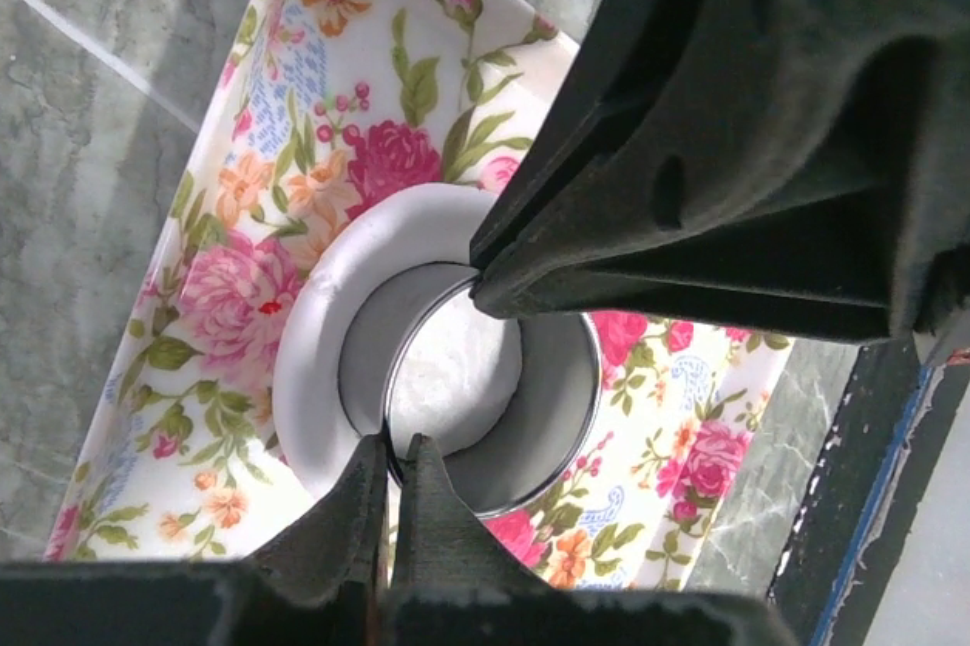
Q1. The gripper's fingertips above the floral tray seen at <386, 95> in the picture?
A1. no

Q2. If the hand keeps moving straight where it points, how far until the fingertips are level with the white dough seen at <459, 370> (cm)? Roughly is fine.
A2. 3

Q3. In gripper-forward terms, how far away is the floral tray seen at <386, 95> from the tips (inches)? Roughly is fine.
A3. 3

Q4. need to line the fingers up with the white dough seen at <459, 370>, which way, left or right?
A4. right

